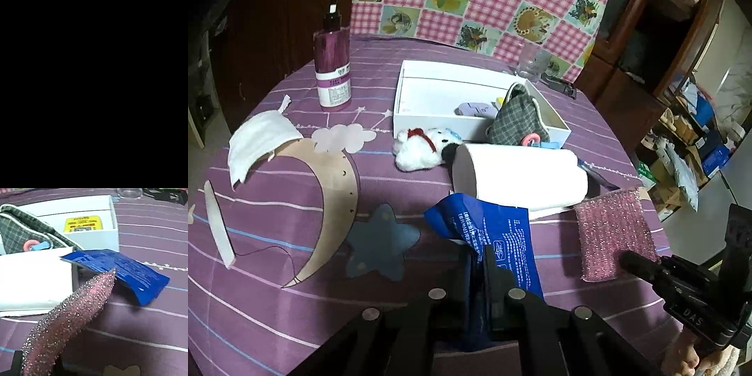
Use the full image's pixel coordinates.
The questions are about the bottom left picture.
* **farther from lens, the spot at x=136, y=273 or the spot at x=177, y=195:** the spot at x=177, y=195
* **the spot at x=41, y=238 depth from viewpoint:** 22.8 cm
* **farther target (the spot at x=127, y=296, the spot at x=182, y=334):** the spot at x=127, y=296
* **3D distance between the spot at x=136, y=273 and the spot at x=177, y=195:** 37.9 cm
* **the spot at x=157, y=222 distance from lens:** 38.0 cm
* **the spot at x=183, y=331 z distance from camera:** 19.1 cm
